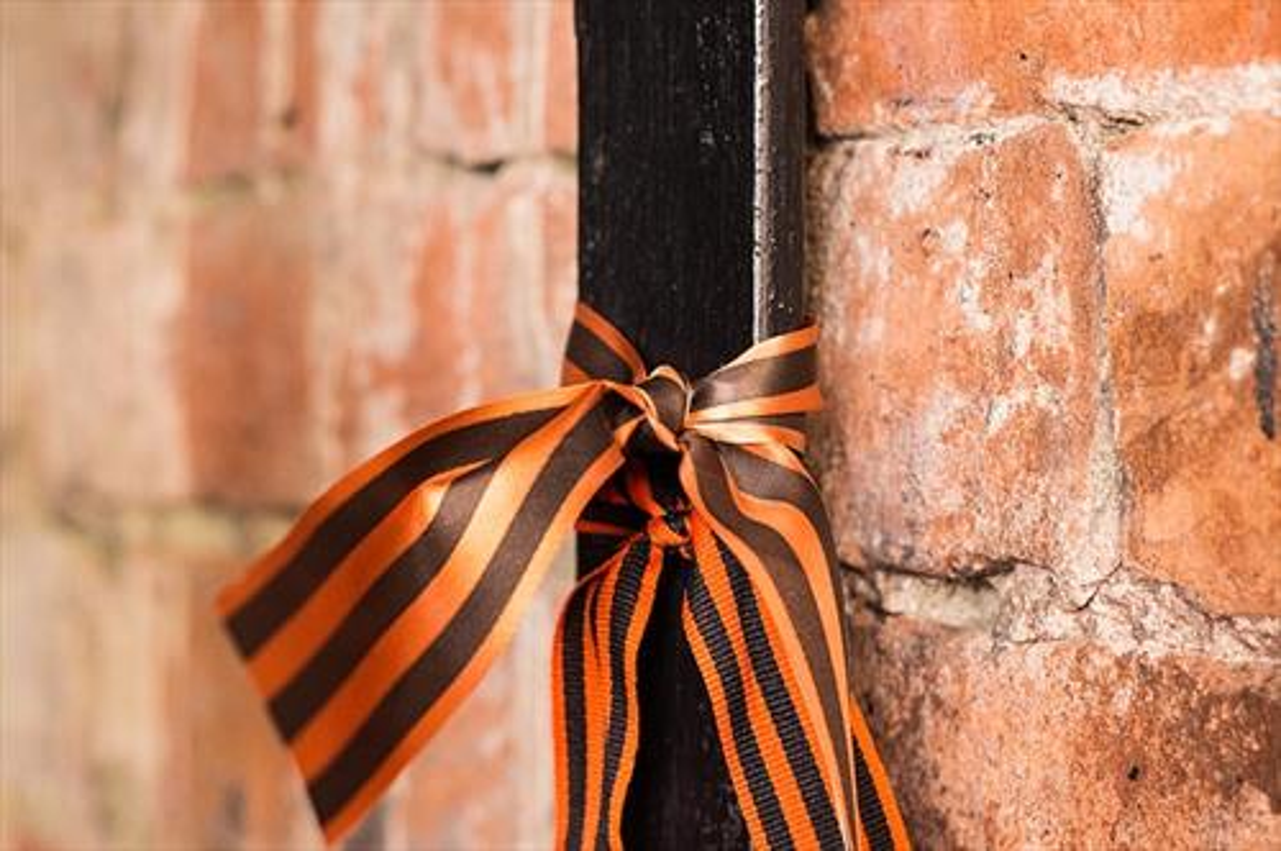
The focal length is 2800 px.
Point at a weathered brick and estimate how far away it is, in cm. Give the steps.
Pixel: (959, 352)
Opposite edges: (944, 137), (974, 567)
Apparent size = √((974 − 944)² + (567 − 137)²) = 431 px
Physical size ≈ 7.0 cm
Distance = focal length × physical size / apparent size = 2800 × 7.0 / 431 = 45.5 cm
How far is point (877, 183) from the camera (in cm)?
46.9
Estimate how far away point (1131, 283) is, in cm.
43.0
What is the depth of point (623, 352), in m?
0.467
